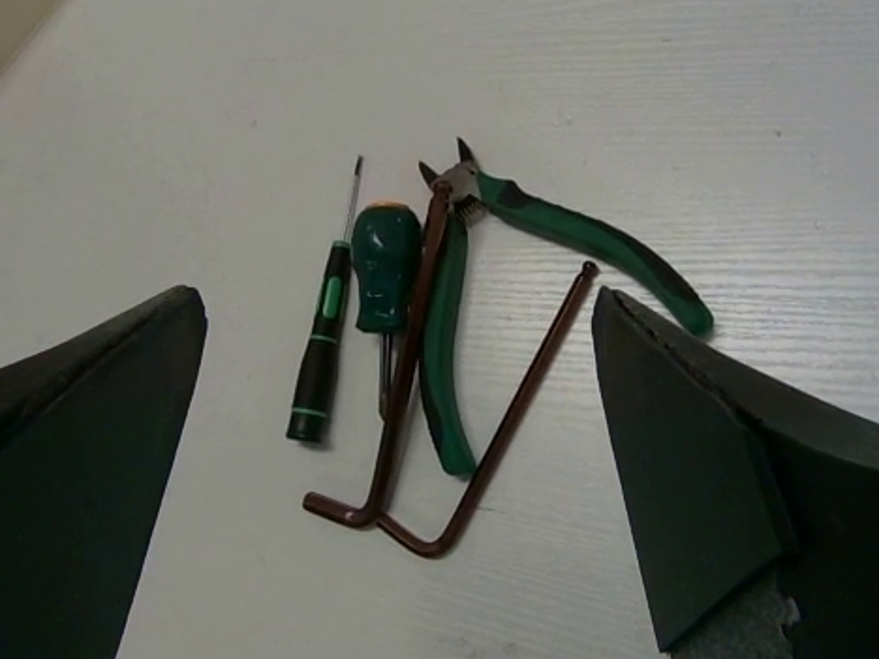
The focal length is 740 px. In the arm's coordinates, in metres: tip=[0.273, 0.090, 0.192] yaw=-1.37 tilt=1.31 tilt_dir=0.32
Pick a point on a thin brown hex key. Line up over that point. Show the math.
Thin brown hex key: pixel (438, 547)
Spot straight below the gripper: (595, 419)
Offset right in the image ≈ -0.068 m
Offset up in the image ≈ -0.049 m
Image right, in the arm's axes = (cos(yaw), sin(yaw)) = (cos(-1.37), sin(-1.37)) = (0.199, -0.980)
Image up, in the arm's axes = (-sin(yaw), cos(yaw)) = (0.980, 0.199)
Move = offset right × image right + offset up × image up = -0.068 × (0.199, -0.980) + (-0.049) × (0.980, 0.199) = (-0.062, 0.057) m
Goal = tip + move = (0.273, 0.090) + (-0.062, 0.057) = (0.211, 0.147) m
Length of the move = √((-0.062)² + 0.057²) = 0.084 m
Lined up to begin with (within 0.02 m)? 0.084 ≥ 0.02, so no
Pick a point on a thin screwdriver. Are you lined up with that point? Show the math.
Thin screwdriver: pixel (318, 372)
Spot straight below the gripper: (595, 419)
Offset right in the image ≈ -0.124 m
Offset up in the image ≈ 0.026 m
Image right, in the arm's axes = (cos(yaw), sin(yaw)) = (cos(-1.37), sin(-1.37)) = (0.199, -0.980)
Image up, in the arm's axes = (-sin(yaw), cos(yaw)) = (0.980, 0.199)
Move = offset right × image right + offset up × image up = -0.124 × (0.199, -0.980) + 0.026 × (0.980, 0.199) = (0.001, 0.127) m
Goal = tip + move = (0.273, 0.090) + (0.001, 0.127) = (0.274, 0.217) m
Length of the move = √(0.001² + 0.127²) = 0.127 m
Lined up (within 0.02 m)? 0.127 ≥ 0.02, so no
